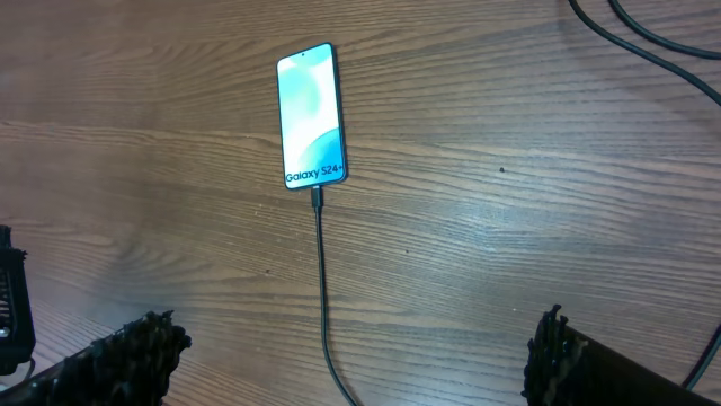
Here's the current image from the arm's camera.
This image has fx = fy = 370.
depth at the phone @ (x=309, y=91)	40.9 centimetres
Vertical gripper aim correction toward the phone @ (x=309, y=91) (wrist cam)	up
hand lateral shift for the phone @ (x=309, y=91)	5.6 centimetres left
